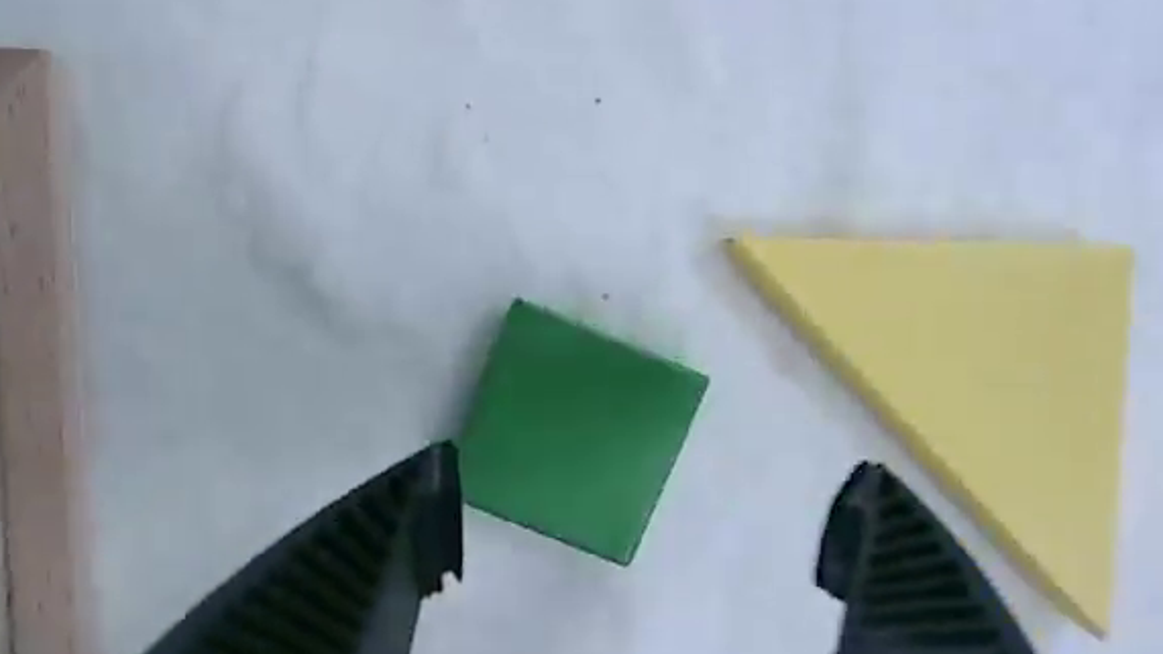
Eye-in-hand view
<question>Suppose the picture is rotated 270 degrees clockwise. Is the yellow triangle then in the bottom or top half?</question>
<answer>top</answer>
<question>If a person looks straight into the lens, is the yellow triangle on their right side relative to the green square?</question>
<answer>no</answer>
